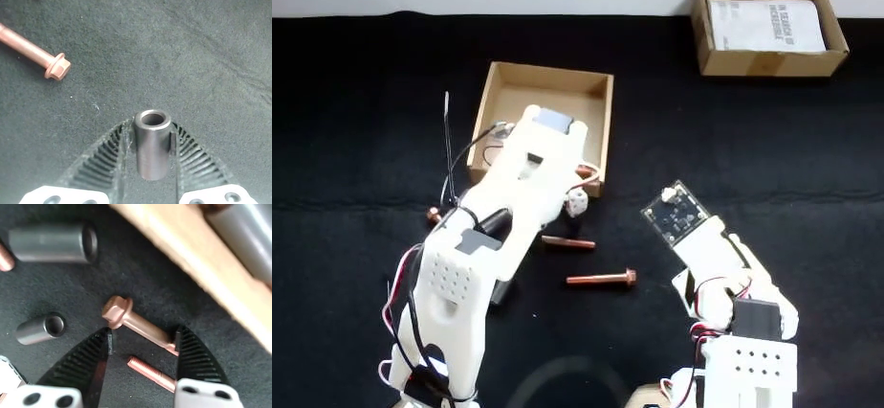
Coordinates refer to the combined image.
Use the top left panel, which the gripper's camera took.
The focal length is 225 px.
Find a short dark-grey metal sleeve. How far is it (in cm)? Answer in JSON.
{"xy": [152, 149], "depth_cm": 11.9}
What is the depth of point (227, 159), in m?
0.234
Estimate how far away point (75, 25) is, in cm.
17.6
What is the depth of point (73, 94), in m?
0.175
